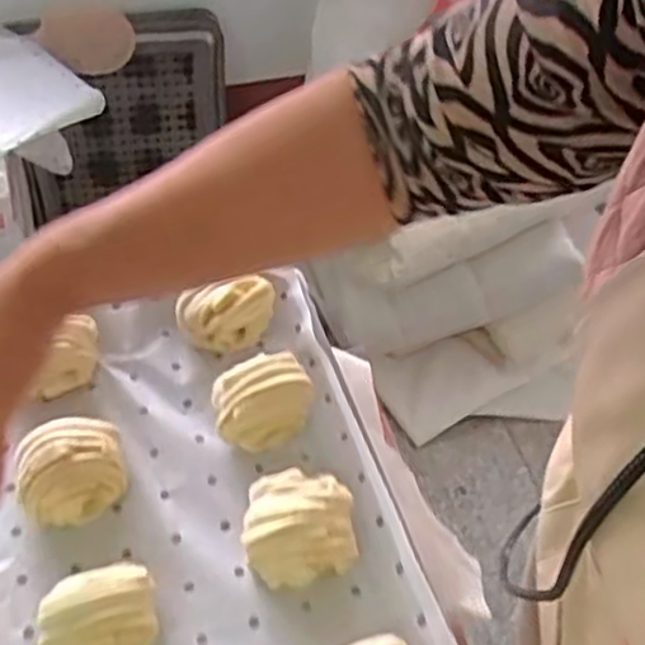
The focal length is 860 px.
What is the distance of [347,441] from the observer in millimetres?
599

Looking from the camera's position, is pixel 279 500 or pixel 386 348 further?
pixel 386 348

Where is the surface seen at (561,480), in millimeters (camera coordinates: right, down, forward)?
(143, 94, 530)

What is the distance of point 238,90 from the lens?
1618mm

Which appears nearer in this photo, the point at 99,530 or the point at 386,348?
the point at 99,530

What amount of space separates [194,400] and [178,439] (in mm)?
34

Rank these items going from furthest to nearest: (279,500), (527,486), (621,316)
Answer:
(527,486)
(279,500)
(621,316)

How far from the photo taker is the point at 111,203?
0.447 metres

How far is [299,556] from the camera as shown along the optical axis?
52.6 cm

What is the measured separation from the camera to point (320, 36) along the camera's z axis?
4.866 feet

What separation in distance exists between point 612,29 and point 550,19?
2.6cm

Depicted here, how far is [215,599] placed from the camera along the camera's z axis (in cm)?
54.3

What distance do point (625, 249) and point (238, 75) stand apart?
1427mm

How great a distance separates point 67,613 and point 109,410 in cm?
17.2

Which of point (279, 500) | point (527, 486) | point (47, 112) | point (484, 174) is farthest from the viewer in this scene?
point (527, 486)

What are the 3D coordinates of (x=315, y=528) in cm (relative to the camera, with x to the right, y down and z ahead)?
(-0.5, 12.6, 52.9)

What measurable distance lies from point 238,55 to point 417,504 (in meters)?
1.148

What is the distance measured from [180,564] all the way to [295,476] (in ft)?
0.307

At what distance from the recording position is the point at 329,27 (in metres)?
1.484

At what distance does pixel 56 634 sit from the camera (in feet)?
1.584

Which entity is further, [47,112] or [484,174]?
[47,112]

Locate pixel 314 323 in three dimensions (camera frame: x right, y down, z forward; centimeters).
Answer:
(-0.7, 0.0, 65.2)

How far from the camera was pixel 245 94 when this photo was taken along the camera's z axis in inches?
64.47
